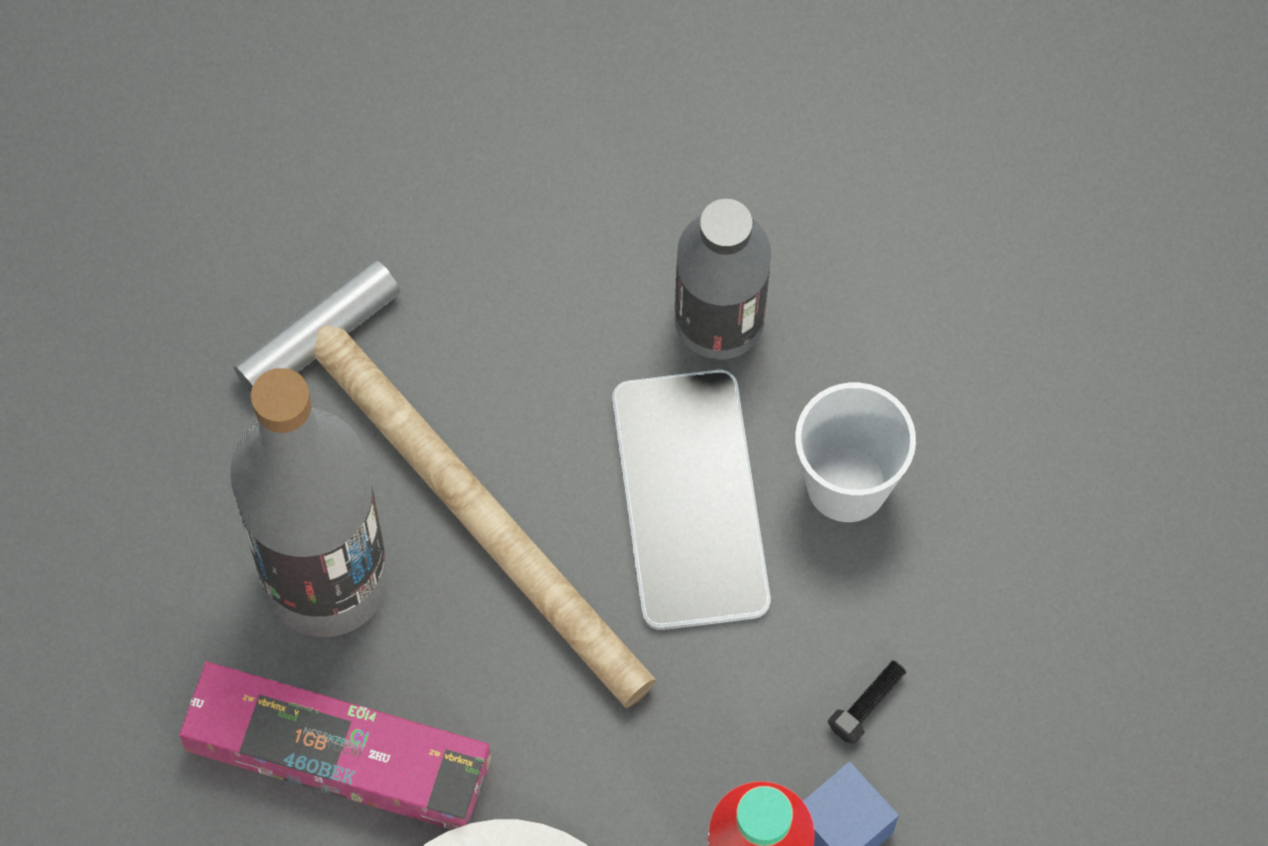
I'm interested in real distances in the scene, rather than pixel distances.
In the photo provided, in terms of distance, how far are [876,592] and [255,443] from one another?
1.375ft

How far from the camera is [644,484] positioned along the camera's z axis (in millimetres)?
2078

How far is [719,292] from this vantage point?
79.59 inches

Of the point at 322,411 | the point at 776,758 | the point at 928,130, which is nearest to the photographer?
the point at 322,411

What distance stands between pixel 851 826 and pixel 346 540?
335 mm

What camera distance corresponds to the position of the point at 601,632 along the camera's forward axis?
2.027 metres

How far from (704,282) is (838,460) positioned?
0.151m

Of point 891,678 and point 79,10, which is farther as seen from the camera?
point 79,10

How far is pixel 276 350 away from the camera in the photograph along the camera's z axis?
2089 millimetres

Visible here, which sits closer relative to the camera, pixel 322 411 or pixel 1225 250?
pixel 322 411

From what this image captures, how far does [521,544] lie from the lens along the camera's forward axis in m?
2.046

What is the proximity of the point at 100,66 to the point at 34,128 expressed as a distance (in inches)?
2.32

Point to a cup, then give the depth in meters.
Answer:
[853, 449], 2.092 meters

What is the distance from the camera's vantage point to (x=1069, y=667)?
6.715 feet

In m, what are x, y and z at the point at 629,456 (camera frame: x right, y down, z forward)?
(-0.003, 0.020, 2.085)

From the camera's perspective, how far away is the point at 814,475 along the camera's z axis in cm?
200.6

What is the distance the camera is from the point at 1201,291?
213.4cm

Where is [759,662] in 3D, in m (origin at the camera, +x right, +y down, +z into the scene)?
(0.075, 0.143, 2.047)
